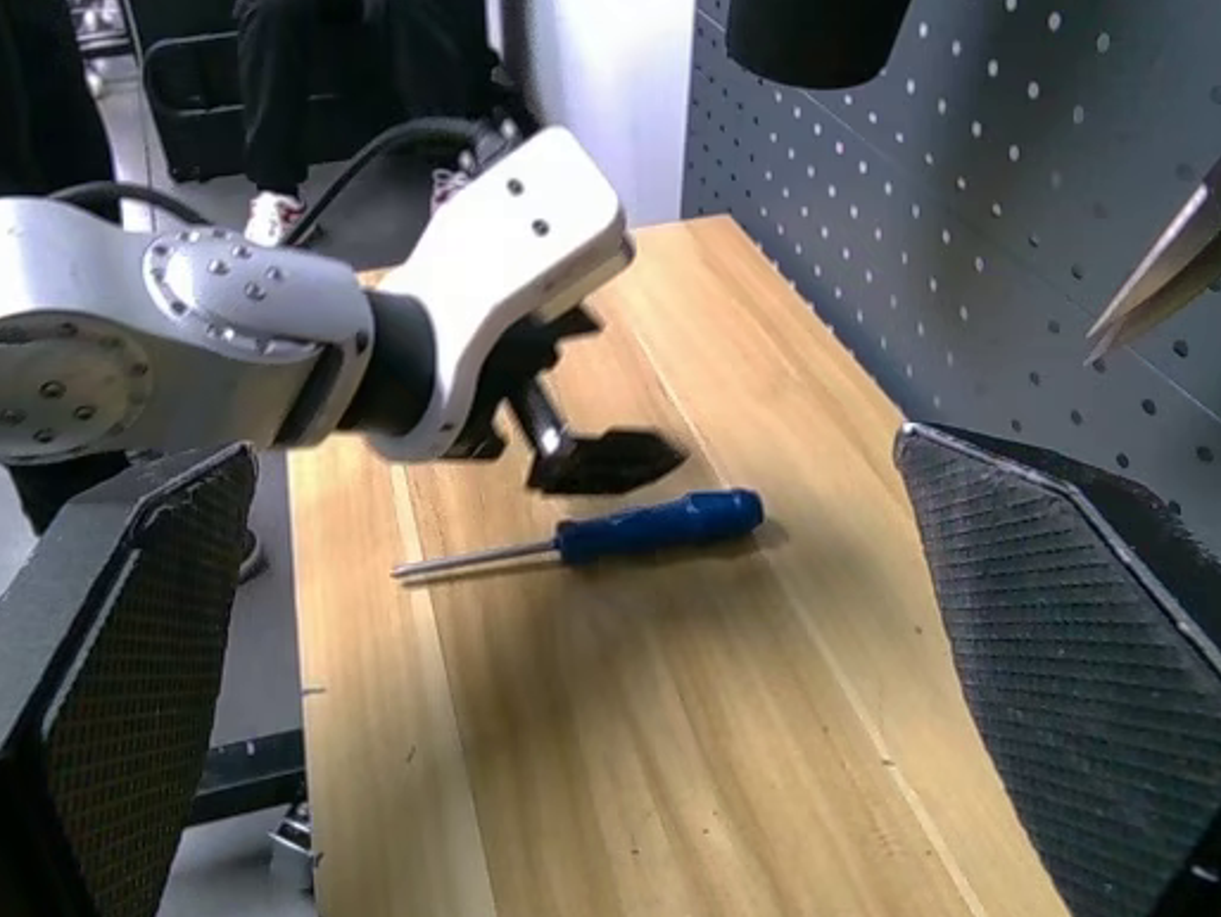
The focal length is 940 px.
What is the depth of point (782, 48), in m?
0.344
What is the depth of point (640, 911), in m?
0.283
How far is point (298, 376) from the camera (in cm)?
26.8
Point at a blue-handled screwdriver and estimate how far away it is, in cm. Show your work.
Position in the image: (706, 516)
Endpoints: (394, 569), (762, 507)
Size in pixels = √((762 - 394)² + (569 - 507)²) = 373 px
Real size ≈ 15.5 cm
Depth = focal length × real size / size in pixels = 940 × 15.5 / 373 = 39.1 cm
